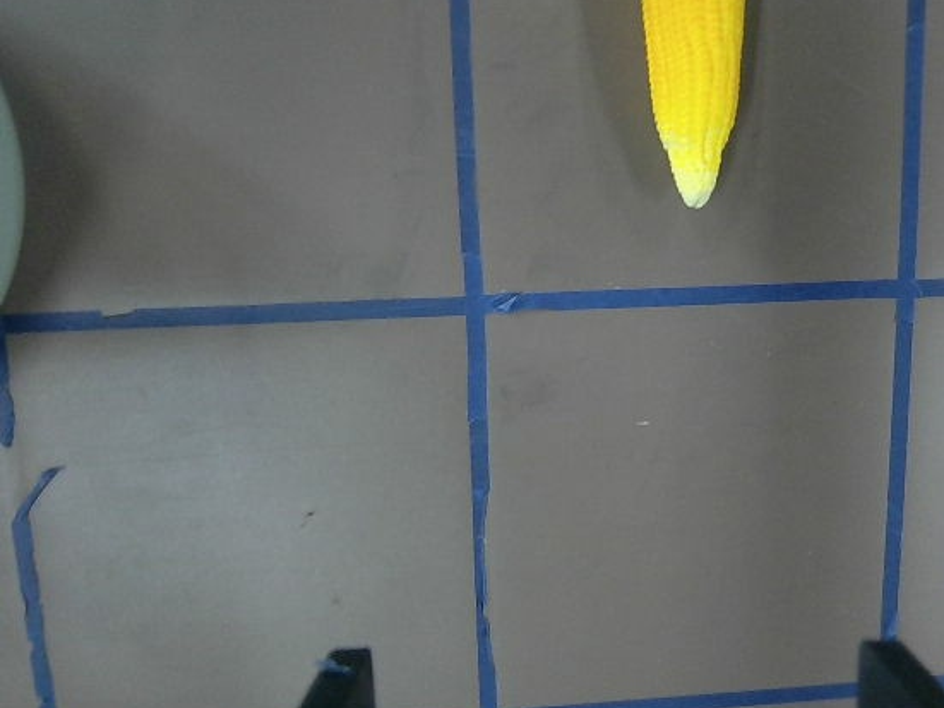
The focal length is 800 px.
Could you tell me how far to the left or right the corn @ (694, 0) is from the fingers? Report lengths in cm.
5.3 right
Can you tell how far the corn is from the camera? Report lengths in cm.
36.4
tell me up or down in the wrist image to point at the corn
up
